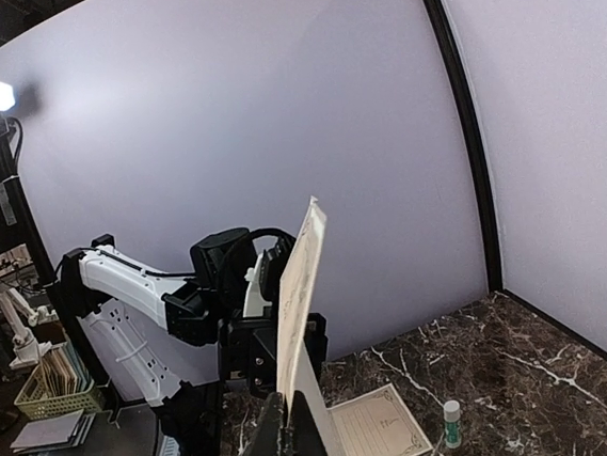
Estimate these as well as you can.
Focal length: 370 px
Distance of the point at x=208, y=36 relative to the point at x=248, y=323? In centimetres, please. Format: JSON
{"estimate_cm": 58.7}
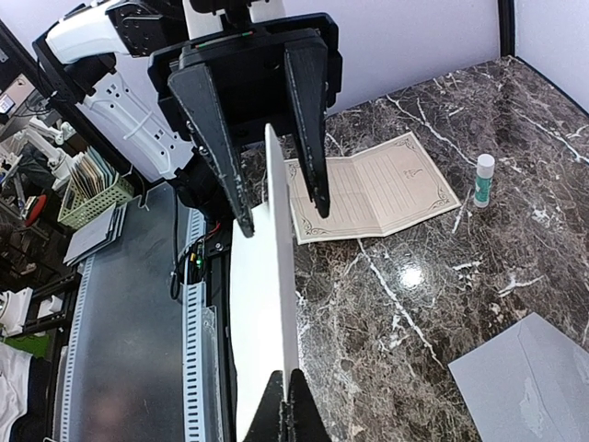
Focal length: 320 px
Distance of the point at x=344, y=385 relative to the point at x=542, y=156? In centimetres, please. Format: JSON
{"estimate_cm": 46.9}
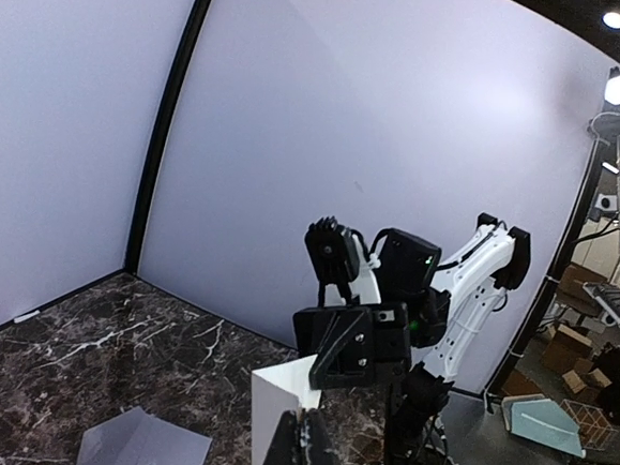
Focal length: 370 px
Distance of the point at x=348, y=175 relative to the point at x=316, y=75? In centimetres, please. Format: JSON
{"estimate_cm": 23.6}
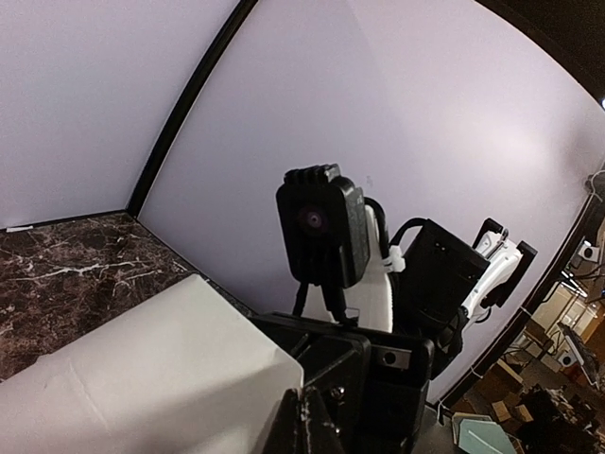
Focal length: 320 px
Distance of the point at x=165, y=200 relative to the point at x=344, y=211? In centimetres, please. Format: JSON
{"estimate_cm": 80.3}
